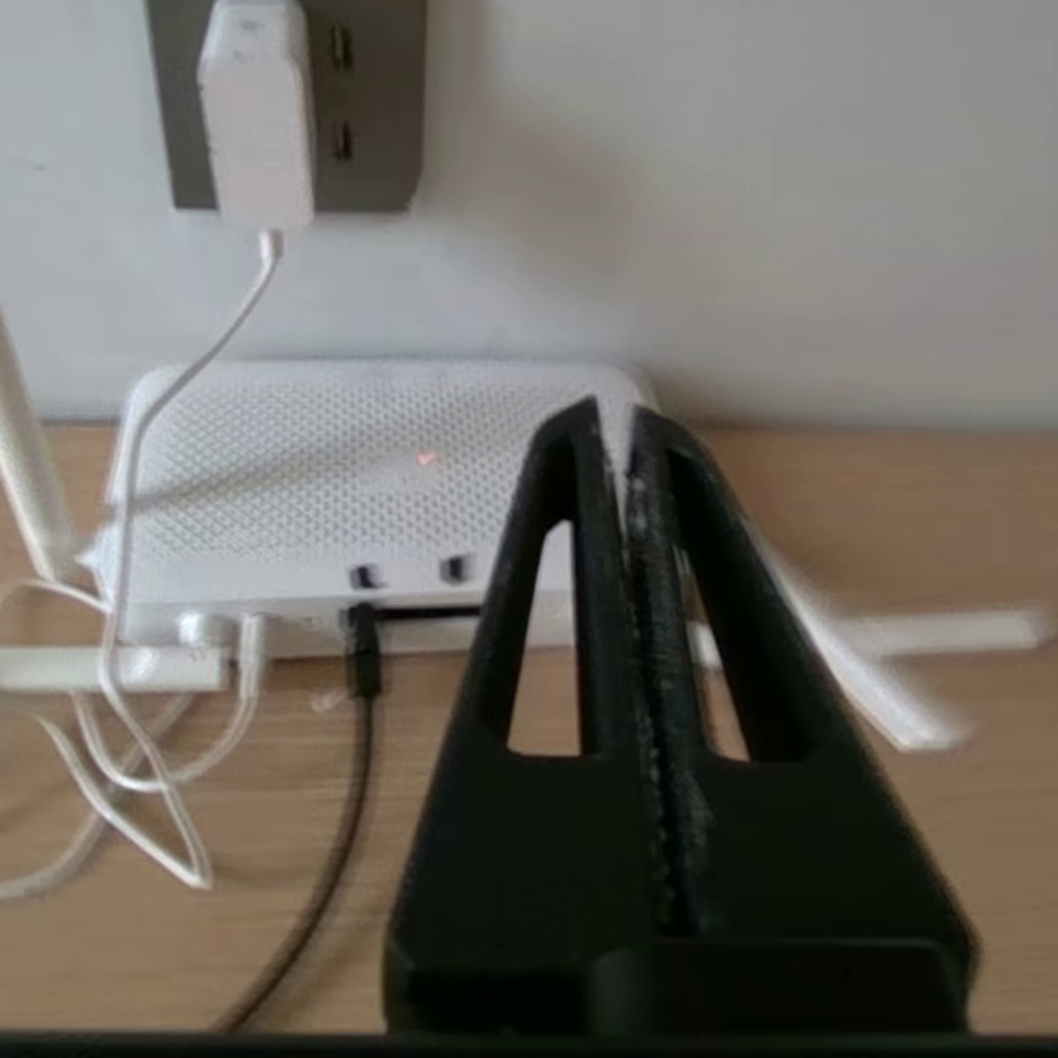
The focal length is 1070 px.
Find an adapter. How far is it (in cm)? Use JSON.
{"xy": [255, 103], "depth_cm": 30.3}
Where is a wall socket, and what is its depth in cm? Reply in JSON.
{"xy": [384, 97], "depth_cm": 34.2}
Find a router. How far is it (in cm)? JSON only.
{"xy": [340, 480], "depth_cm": 37.4}
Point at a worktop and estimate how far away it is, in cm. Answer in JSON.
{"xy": [1027, 893], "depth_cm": 31.8}
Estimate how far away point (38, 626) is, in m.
0.362
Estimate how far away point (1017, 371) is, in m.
0.458
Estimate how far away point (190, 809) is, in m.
0.316
